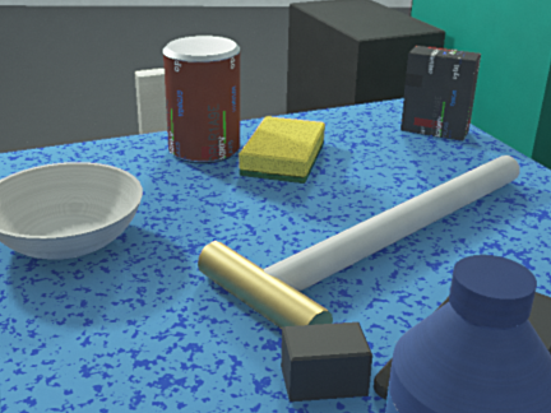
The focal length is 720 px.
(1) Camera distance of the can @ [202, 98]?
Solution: About 67.3 centimeters.
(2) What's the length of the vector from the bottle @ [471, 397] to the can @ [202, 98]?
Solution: approx 45.8 centimeters
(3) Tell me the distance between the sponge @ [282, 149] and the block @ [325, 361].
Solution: 30.8 centimeters
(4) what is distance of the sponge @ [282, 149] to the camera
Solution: The depth is 68.3 centimeters.
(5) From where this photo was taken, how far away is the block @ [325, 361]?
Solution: Somewhere near 41.0 centimeters.
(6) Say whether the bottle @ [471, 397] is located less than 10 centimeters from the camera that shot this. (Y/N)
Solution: N
